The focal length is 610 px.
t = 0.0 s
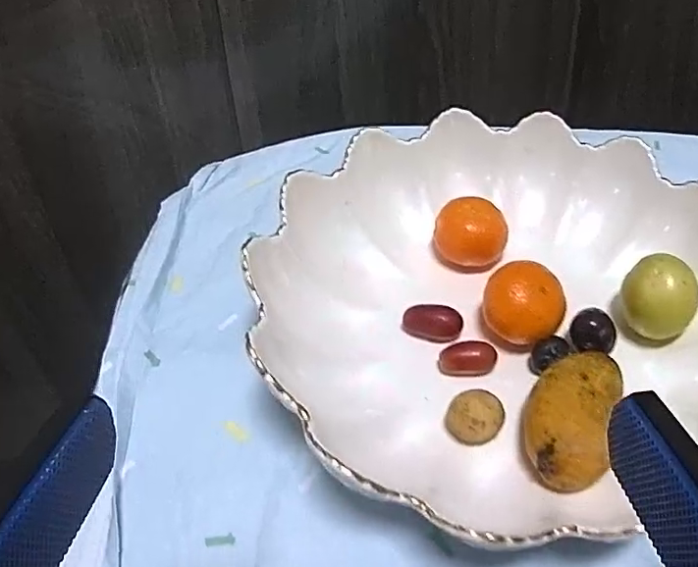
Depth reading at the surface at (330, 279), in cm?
about 34.5 centimeters
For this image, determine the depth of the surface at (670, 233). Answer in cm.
about 33.5 centimeters
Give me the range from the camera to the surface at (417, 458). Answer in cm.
about 28.0 centimeters
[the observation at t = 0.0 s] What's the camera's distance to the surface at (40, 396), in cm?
about 58.3 centimeters
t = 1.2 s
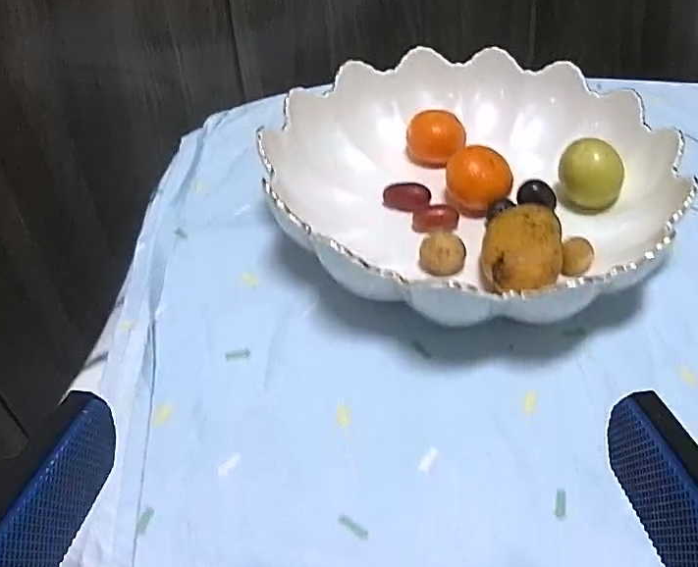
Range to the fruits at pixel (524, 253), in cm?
about 32.3 centimeters
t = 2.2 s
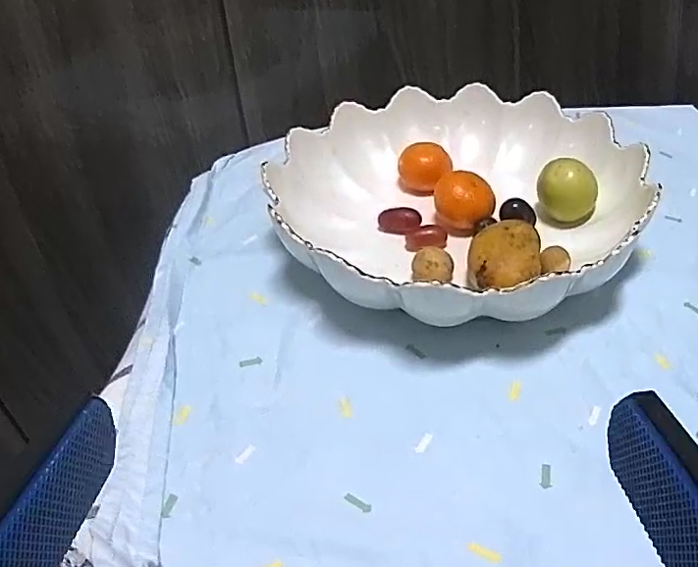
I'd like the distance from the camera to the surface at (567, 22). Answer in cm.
about 72.0 centimeters
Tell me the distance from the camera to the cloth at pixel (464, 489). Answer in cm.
about 28.6 centimeters
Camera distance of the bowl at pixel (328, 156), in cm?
about 49.0 centimeters
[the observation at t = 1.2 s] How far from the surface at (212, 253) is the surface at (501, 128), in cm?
about 24.7 centimeters
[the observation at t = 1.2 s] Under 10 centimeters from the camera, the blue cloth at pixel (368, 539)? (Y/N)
N
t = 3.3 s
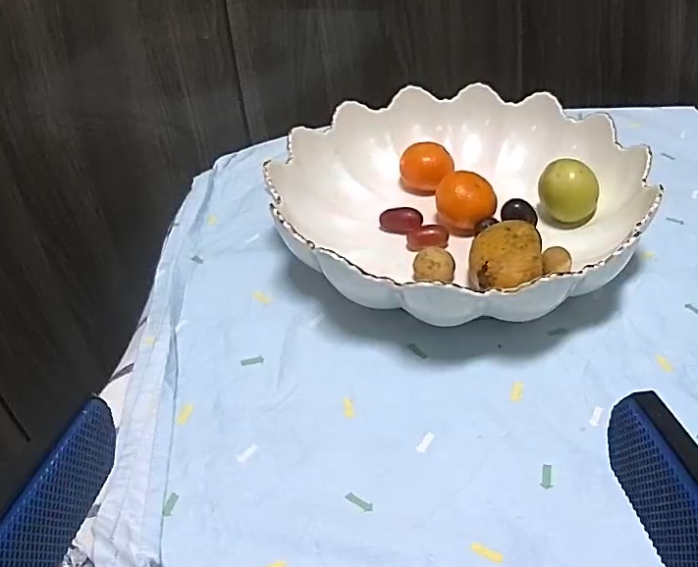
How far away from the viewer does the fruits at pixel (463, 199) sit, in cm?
about 42.9 centimeters
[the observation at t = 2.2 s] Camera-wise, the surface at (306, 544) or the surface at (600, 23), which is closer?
the surface at (306, 544)
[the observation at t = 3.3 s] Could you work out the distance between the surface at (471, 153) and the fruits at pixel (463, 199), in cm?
about 10.3 centimeters
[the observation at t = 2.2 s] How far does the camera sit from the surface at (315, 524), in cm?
about 27.9 centimeters
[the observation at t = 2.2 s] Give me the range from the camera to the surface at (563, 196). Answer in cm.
about 42.1 centimeters
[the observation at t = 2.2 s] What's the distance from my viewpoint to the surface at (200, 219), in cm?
about 50.0 centimeters
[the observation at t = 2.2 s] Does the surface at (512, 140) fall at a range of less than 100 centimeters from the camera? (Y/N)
Y
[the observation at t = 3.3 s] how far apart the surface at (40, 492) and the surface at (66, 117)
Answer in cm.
about 54.9 centimeters
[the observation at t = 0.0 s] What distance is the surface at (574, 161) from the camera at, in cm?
about 37.0 centimeters
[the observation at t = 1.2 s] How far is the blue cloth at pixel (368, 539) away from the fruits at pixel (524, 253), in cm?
about 17.2 centimeters
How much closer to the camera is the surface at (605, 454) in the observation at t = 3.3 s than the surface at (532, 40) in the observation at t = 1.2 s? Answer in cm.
49.7 centimeters
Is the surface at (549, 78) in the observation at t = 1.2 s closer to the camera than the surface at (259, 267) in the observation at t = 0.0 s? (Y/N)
N
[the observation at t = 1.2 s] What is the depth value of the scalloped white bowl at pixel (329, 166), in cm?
about 43.1 centimeters
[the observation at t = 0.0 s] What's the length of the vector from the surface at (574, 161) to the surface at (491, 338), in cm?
about 13.6 centimeters
